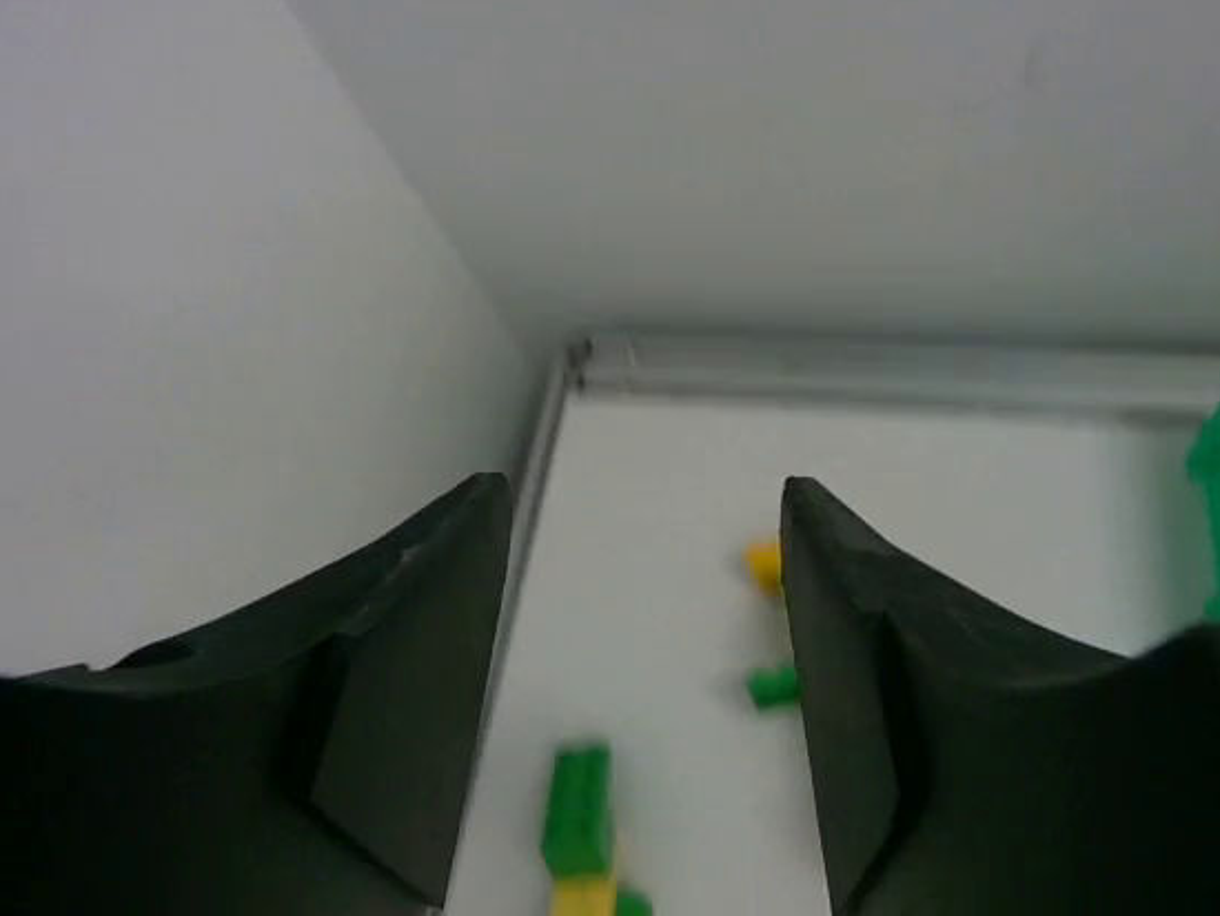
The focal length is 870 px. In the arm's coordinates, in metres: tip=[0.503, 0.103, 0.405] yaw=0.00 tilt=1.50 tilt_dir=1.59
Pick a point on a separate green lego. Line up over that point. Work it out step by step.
Separate green lego: pixel (577, 832)
Spot straight below the gripper: (818, 838)
Offset right in the picture: about -0.122 m
Offset up in the picture: about 0.000 m
Picture right, in the arm's axes = (cos(yaw), sin(yaw)) = (cos(0.00), sin(0.00)) = (1.000, 0.000)
Picture up, in the arm's axes = (-sin(yaw), cos(yaw)) = (0.000, 1.000)
Move = offset right * picture right + offset up * picture up = -0.122 * (1.000, 0.000) + 0.000 * (0.000, 1.000) = (-0.122, 0.000) m
Target = tip + move = (0.503, 0.103) + (-0.122, 0.000) = (0.381, 0.103) m
Length of the move = sqrt((-0.122)^2 + 0.000^2) = 0.122 m
Lined up before the move (within 0.02 m)? 0.122 >= 0.02, so no
